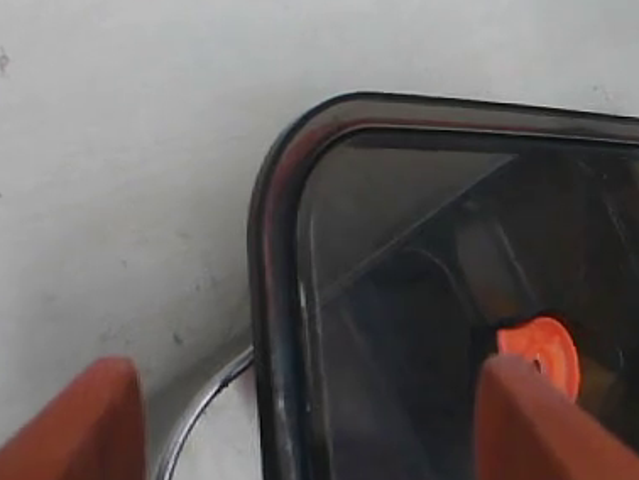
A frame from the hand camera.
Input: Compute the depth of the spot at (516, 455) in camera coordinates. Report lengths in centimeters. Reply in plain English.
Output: The camera is separated from the spot at (516, 455) by 10.3 cm.
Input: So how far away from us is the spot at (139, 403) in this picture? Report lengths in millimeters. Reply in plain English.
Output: From the lens, the spot at (139, 403) is about 116 mm away.
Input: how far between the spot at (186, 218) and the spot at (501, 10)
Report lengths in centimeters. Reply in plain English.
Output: The Euclidean distance from the spot at (186, 218) to the spot at (501, 10) measures 19.2 cm.
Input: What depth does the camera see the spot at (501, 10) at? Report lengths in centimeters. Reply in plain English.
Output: The camera sees the spot at (501, 10) at a depth of 37.5 cm.
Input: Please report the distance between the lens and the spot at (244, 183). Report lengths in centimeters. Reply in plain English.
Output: The camera sees the spot at (244, 183) at a depth of 28.1 cm.
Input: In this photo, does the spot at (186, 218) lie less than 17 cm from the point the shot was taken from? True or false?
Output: false
